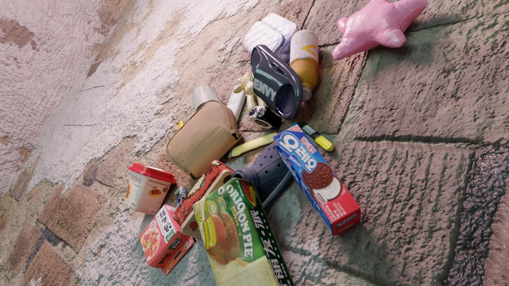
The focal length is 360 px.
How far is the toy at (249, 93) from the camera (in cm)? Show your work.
Opposite edges: (249, 71), (265, 106)
Real size parallel to the image plane ≈ 10.1 cm
Size in the image = √((265 − 249)² + (106 − 71)²) = 38 px
Distance = focal length × real size ÷ size in the image = 360 × 10.1 ÷ 38 = 95.7 cm
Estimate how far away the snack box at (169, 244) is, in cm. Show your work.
Opposite edges: (165, 204), (166, 275)
Real size parallel to the image plane ≈ 17.1 cm
Size in the image = √((166 − 165)² + (275 − 204)²) = 71 px
Distance = focal length × real size ÷ size in the image = 360 × 17.1 ÷ 71 = 86.7 cm
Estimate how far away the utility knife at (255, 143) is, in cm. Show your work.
Opposite edges: (229, 152), (276, 134)
Real size parallel to the image plane ≈ 12.2 cm
Size in the image = √((276 − 229)² + (152 − 134)²) = 50 px
Distance = focal length × real size ÷ size in the image = 360 × 12.2 ÷ 50 = 87.8 cm
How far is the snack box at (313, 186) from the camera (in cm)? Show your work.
Opposite edges: (283, 130), (350, 226)
Real size parallel to the image plane ≈ 20.6 cm
Size in the image = √((350 − 283)² + (226 − 130)²) = 117 px
Distance = focal length × real size ÷ size in the image = 360 × 20.6 ÷ 117 = 63.4 cm
